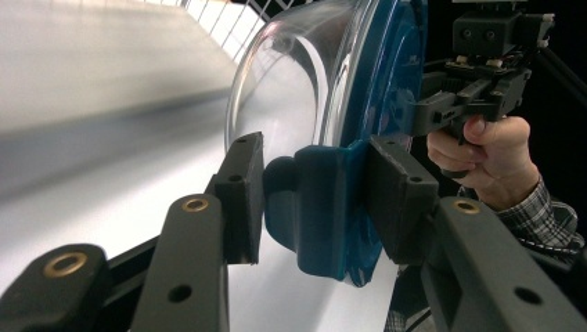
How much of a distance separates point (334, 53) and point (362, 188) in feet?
0.171

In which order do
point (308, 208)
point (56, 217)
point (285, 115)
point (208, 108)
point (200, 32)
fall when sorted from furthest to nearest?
point (200, 32)
point (208, 108)
point (56, 217)
point (285, 115)
point (308, 208)

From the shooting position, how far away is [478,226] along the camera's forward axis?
6.5 cm

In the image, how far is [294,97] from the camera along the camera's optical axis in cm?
12.7

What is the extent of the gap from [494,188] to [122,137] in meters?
0.364

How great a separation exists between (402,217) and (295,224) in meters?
0.044

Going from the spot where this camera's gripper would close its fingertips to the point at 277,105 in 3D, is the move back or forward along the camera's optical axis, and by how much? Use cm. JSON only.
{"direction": "forward", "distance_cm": 2.2}

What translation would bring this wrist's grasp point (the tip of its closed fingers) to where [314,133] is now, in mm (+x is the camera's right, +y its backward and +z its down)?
(-2, -3, -14)

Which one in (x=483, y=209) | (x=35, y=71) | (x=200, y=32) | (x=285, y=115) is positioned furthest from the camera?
(x=200, y=32)

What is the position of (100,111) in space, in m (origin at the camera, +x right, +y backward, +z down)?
(-0.152, -0.235, -0.043)

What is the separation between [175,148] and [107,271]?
23.1 centimetres

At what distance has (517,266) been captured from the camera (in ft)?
0.179

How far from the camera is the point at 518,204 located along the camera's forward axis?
0.317 m

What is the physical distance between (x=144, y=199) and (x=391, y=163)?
201 mm

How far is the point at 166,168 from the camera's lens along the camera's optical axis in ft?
0.847

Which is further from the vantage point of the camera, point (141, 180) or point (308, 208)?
point (141, 180)

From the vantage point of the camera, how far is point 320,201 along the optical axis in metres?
0.101

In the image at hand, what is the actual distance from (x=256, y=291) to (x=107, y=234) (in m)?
0.116

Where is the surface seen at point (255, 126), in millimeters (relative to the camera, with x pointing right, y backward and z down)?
(-18, -143, -19)

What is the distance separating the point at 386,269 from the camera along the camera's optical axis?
1.182ft

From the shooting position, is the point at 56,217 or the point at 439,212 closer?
the point at 439,212

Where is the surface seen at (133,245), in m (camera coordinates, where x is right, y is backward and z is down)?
(-0.109, -0.203, 0.054)

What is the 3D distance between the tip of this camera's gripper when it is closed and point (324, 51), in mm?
47

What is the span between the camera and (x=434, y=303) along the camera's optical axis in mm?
72

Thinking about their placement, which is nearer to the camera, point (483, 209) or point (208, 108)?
point (483, 209)

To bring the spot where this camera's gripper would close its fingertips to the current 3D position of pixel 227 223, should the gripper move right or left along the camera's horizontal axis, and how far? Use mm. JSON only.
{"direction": "left", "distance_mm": 28}

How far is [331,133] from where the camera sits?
108 millimetres
